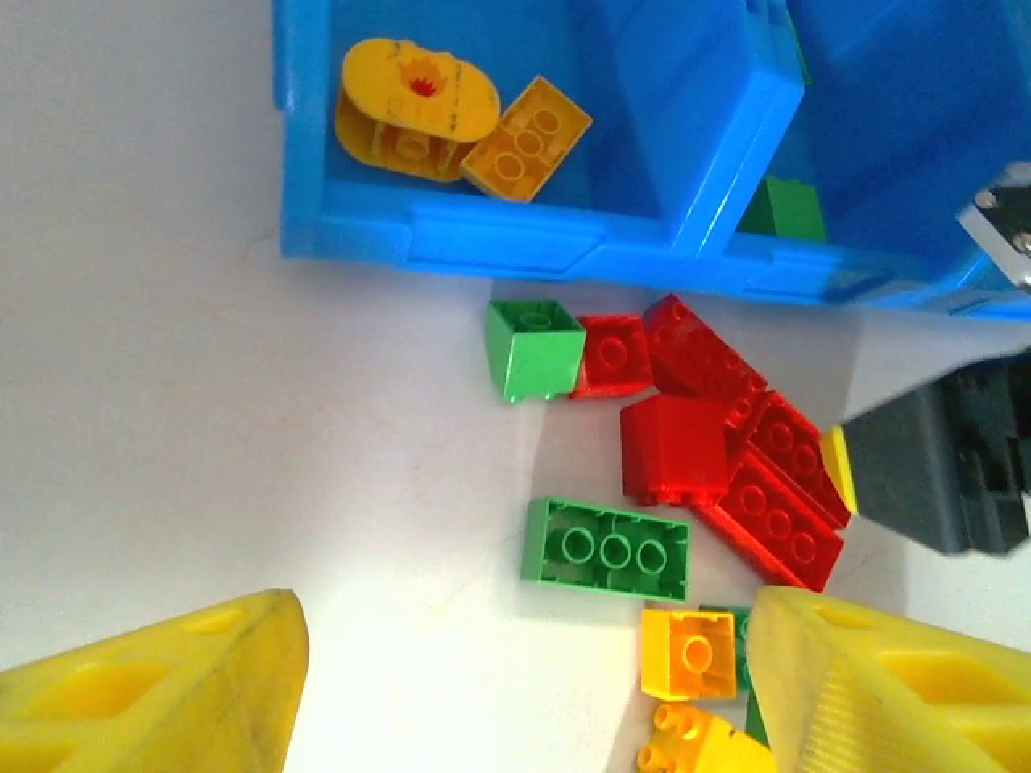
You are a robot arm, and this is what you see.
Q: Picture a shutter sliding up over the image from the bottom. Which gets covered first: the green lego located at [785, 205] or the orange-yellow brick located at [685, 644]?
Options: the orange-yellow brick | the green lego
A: the orange-yellow brick
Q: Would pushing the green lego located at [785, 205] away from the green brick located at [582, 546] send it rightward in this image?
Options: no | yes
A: yes
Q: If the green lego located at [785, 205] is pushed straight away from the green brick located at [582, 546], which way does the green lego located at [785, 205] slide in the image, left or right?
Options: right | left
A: right
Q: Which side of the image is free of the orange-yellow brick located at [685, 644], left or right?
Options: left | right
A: left
